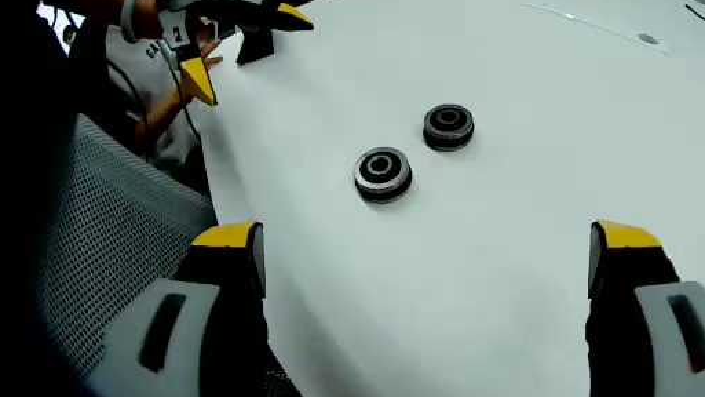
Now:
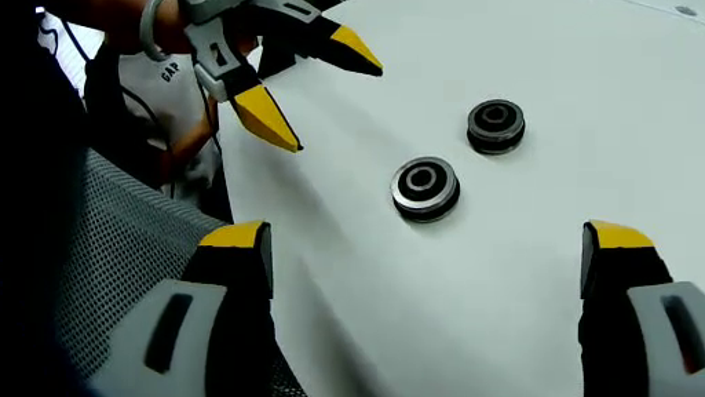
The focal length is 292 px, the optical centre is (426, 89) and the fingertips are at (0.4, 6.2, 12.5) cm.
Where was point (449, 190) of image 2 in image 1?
[402, 175]
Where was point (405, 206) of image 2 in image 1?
[364, 186]
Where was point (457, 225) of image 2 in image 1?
[409, 207]
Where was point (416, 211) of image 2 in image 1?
[373, 192]
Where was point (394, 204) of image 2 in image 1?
[355, 185]
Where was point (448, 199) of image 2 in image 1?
[401, 183]
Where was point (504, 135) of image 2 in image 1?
[455, 135]
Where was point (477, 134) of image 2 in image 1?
[431, 132]
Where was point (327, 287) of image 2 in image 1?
[293, 255]
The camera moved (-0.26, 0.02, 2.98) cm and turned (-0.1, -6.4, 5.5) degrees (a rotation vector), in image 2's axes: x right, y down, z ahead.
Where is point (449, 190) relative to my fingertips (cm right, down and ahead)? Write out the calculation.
Match in image 1: (402, 175)
Lens distortion: too large to triangulate
Estimated depth: about 16.5 cm
Right of the camera: about 1.3 cm
Down from the camera: about 5.9 cm
From the fingertips = (right, down, depth) - fingertips = (1.3, 5.9, 16.5) - (0.4, 6.2, 12.5) = (0.9, -0.3, 4.0) cm
Would the fingertips close on that exact spot? no
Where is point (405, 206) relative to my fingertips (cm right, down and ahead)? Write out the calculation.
Match in image 1: (364, 186)
Lens distortion: small
Without the rotation = (364, 186) rotated by (0.1, 6.4, -5.5) degrees = (407, 188)
Disparity in y = 188 - 206 = -18 px
Pixels from centre = 188 - 89 = 99 px
Depth = (focal length * move down - pixels from centre * move ahead) / disparity = (292 * 0.02 - 99 * 2.98) / (-18) = (5.84 - 295.02) / (-18) = -289.18 / (-18) = 16.1 cm
Right of the camera: about -1.3 cm
Down from the camera: about 6.8 cm
From the fingertips = (right, down, depth) - fingertips = (-1.3, 6.8, 16.1) - (0.4, 6.2, 12.5) = (-1.7, 0.6, 3.6) cm
Would the fingertips close on that exact spot? no
